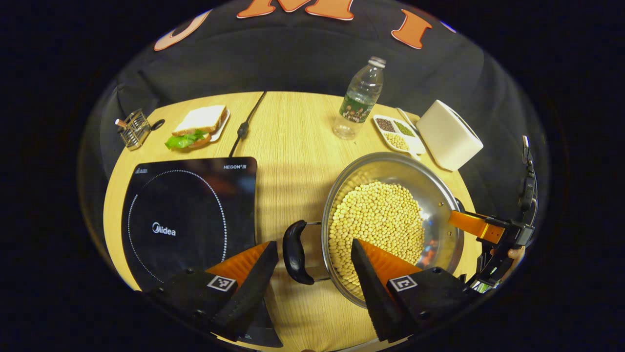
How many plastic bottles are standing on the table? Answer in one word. One
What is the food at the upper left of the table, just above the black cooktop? A sandwich with lettuce
Estimate depth: the surface at (281, 232). 210 millimeters.
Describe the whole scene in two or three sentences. A fisheye view looks down on a light wooden table with a black Midea cooktop on the left and a metal pot full of yellowish beans on the right. Behind them are a sandwich, a clear bottle, a small divided tray of food and a white object, with a dark backdrop bearing orange letters. Black and orange gripper fingers reach in from the bottom of the picture.
Please compute the straight-line distance between the cooktop near (187, 217) and the surface at (281, 232). 134 millimeters.
camera to the cooktop near (187, 217) distance pls 146 millimeters.
Need to know the nearer one: the surface at (242, 180) or the surface at (319, 63). The surface at (242, 180).
